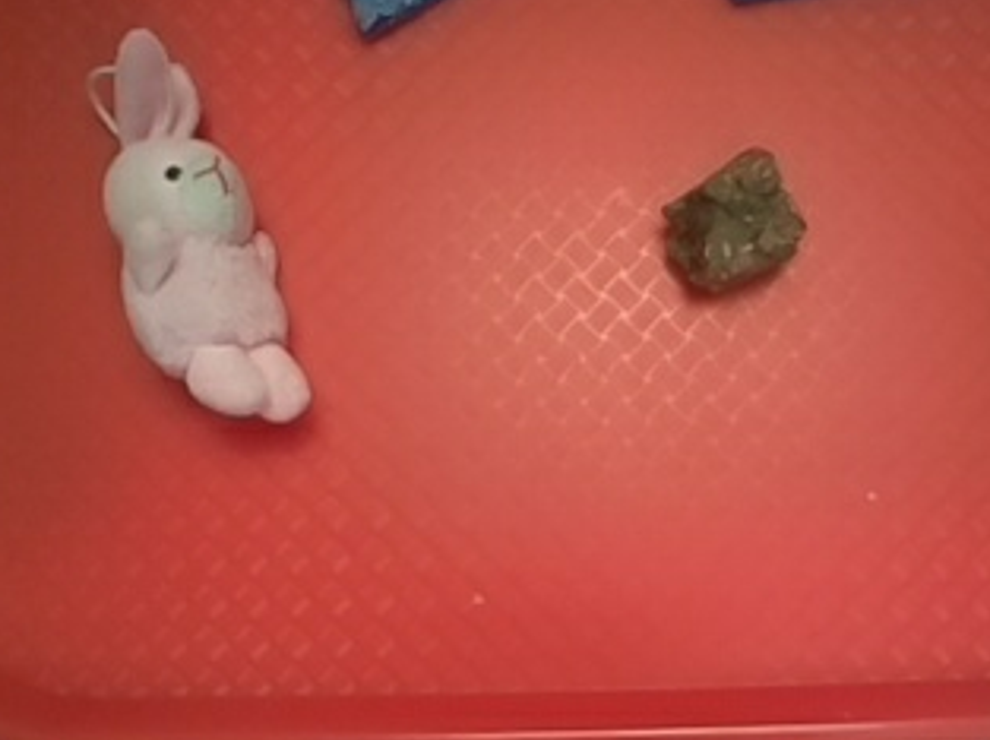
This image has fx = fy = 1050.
Tell me if the bunny would slide into a 20 millimetres opening without touching the sides.
No.
From this vantage point, how far off is the tray? (Unit: millimeters) Roughly is fine. Write numbers in words.
Two hundred eighty-five millimetres.
Guess how far the bunny is from the lens. (Unit: millimeters) Roughly is fine. Write numbers in words.
Two hundred sixty-five millimetres.
